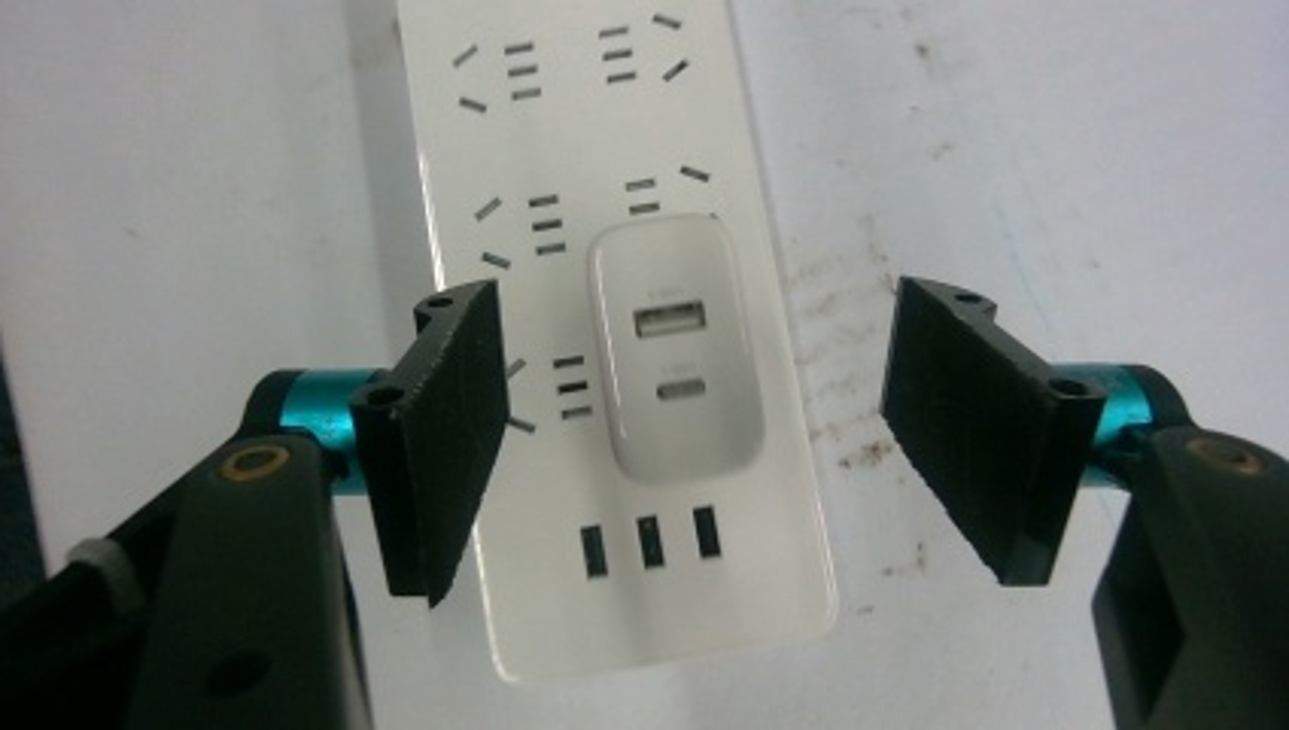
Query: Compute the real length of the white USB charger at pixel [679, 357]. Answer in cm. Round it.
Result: roughly 7 cm
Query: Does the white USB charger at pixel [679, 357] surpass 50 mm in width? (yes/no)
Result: no
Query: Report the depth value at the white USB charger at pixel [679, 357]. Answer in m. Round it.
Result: roughly 0.17 m
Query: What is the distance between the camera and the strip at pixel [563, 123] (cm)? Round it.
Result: roughly 17 cm
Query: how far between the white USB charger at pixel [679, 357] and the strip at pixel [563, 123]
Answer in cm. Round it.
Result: roughly 7 cm
